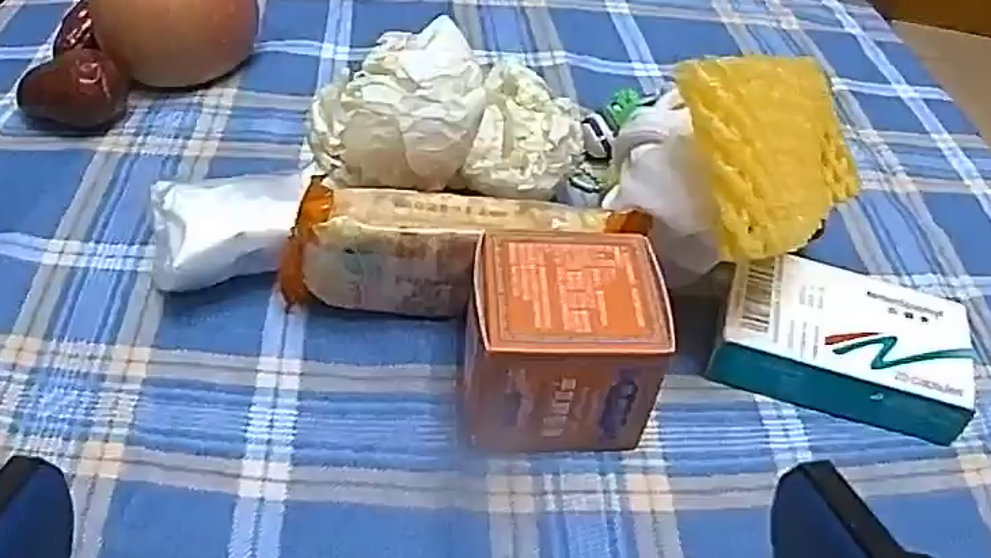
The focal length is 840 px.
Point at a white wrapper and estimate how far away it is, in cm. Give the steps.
Pixel: (223, 231)
Edge pixels: (226, 178), (235, 277)
Size in the image = √((235 - 226)² + (277 - 178)²) = 99 px
True size ≈ 3.1 cm
Distance = focal length × true size / size in the image = 840 × 3.1 / 99 = 26.3 cm
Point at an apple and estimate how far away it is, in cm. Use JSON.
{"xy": [175, 14], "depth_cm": 33.5}
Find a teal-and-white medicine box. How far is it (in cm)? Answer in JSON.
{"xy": [847, 346], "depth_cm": 23.4}
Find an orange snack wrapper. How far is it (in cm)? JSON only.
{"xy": [426, 251], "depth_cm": 23.8}
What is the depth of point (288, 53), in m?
0.394
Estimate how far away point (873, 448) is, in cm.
22.6
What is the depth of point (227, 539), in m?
0.200
